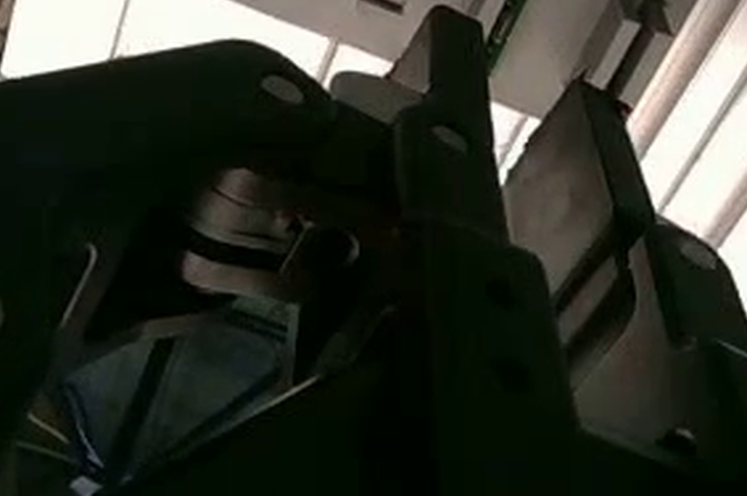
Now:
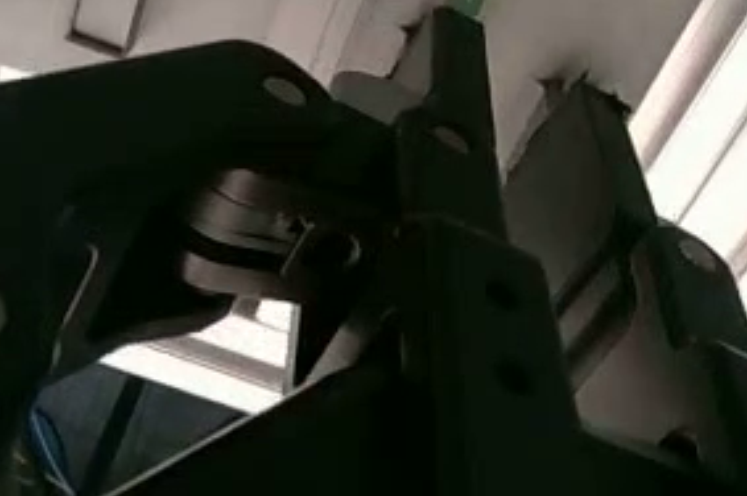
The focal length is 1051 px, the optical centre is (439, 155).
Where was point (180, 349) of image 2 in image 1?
hidden
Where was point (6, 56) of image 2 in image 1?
out of view
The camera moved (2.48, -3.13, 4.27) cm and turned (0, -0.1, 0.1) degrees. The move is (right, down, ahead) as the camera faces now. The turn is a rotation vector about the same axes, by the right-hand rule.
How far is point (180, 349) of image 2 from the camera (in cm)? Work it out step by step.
Same point in image 1: hidden, so can't triangulate
Depth by eye ~ 31.7 cm
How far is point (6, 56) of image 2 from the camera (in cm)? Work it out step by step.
Same point in image 1: out of view, so can't triangulate
Depth by eye ~ 25.8 cm
